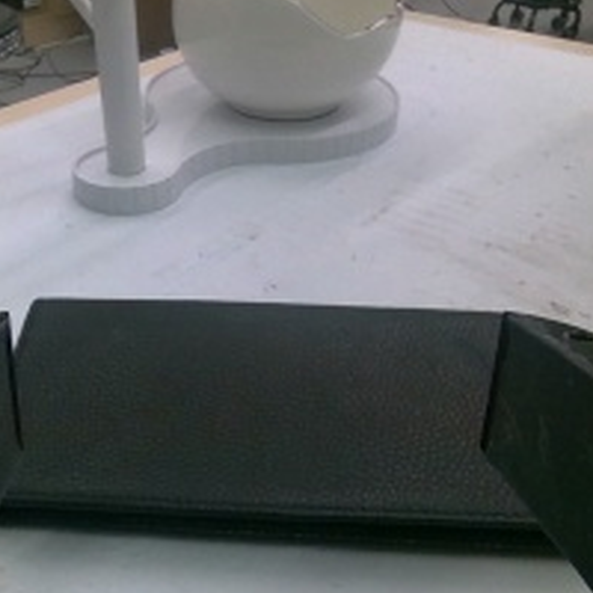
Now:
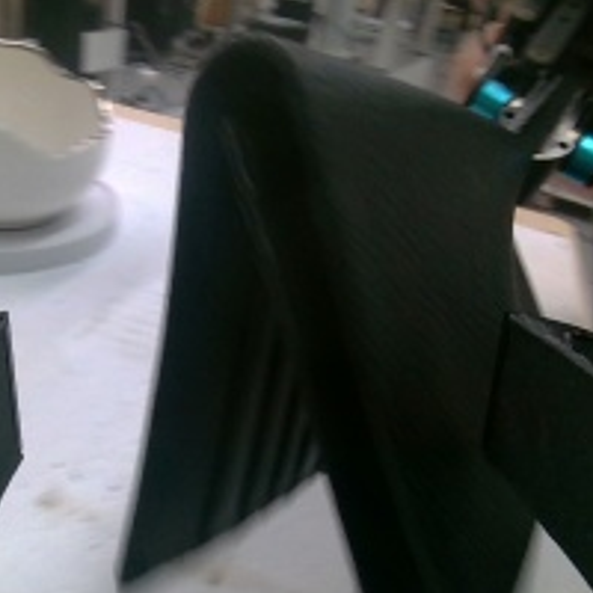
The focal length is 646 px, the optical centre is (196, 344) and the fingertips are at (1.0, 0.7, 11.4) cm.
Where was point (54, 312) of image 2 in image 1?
[336, 201]
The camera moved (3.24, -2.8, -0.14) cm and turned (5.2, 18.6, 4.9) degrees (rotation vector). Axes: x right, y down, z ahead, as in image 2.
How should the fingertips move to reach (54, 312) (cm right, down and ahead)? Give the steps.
Match in image 1: (336, 201)
Lens distortion: small
Without the rotation = (336, 201) rotated by (-5.2, -18.6, -4.9) degrees = (114, 261)
Parallax in x = 114 - 54 = 60 px
Pixels from centre = 114 - 196 = -82 px
Depth = (focal length * move right - pixels from centre * move ahead) / parallax = (646 * 3.24 - (-82) * (-0.14)) / 60 = (2093.04 - 11.48) / 60 = 2081.56 / 60 = 34.7 cm
Right of the camera = (x - centre x) * depth / focal length = (54 - 196) * 34.7 / 646 = -7.6 cm
Down from the camera = (y - centre y) * depth / focal length = (312 - 344) * 34.7 / 646 = -1.7 cm
Offset = (right, down, depth) - fingertips = (-7.6, -1.7, 34.7) - (1.0, 0.7, 11.4) = (-8.6, -2.4, 23.3) cm
Would closing now pinch that exact spot? no
